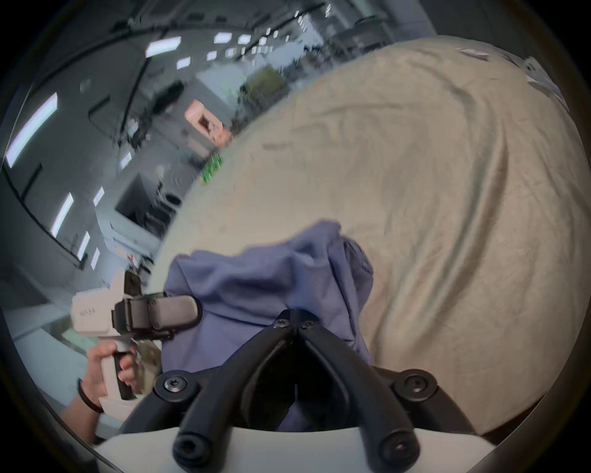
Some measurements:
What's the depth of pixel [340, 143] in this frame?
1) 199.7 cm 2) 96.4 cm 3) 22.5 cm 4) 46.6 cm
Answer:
3) 22.5 cm
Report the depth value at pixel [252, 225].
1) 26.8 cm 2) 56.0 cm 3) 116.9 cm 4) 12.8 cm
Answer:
1) 26.8 cm
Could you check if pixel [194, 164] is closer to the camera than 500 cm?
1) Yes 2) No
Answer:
2) No
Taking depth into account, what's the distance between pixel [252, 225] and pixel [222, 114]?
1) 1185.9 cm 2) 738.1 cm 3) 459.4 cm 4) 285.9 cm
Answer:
2) 738.1 cm
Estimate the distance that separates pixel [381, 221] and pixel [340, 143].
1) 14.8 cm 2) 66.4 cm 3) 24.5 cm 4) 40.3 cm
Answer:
1) 14.8 cm
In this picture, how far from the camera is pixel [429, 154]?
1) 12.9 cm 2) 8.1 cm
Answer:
1) 12.9 cm
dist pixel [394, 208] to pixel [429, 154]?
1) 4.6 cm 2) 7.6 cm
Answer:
2) 7.6 cm
